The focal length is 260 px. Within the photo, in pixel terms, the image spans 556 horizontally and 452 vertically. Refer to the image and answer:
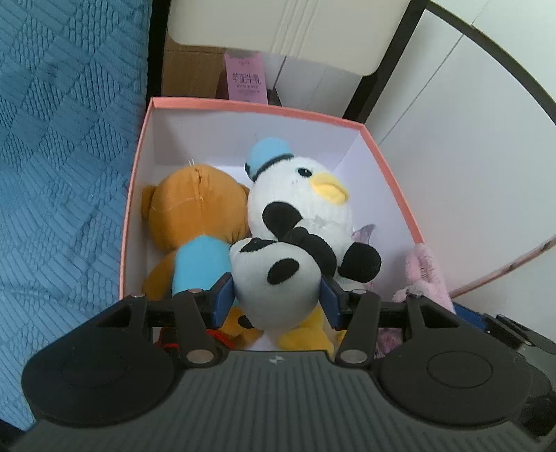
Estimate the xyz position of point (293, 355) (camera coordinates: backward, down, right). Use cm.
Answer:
(-6.2, 3.5, 0.4)

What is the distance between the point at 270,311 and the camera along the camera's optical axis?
12.6cm

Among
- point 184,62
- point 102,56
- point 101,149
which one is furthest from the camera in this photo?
point 184,62

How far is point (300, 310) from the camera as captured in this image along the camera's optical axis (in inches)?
5.07

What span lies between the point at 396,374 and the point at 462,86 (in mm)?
465

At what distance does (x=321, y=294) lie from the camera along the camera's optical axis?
129 millimetres

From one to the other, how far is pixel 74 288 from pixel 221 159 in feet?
0.868

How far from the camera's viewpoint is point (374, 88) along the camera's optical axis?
1.177 ft

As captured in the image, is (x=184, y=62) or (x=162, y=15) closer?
(x=162, y=15)

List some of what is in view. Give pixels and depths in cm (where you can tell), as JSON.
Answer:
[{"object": "pink carton", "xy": [245, 82]}, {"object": "blue hat", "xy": [270, 152]}, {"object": "panda plush", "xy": [275, 278], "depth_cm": 12.3}, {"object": "pink box", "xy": [243, 106], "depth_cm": 30.0}, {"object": "cardboard box", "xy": [191, 73]}, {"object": "blue shirt", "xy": [203, 264], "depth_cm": 21.1}]

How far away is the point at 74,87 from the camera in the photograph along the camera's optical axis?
21.0cm

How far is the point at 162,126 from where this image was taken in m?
0.287

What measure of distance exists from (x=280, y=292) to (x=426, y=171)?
41.0cm

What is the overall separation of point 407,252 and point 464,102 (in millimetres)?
279

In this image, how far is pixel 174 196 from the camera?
9.56 inches

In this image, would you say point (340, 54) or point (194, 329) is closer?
point (194, 329)

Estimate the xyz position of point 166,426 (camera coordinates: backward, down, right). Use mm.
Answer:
(-36, 41, -22)

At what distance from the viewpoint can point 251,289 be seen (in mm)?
125
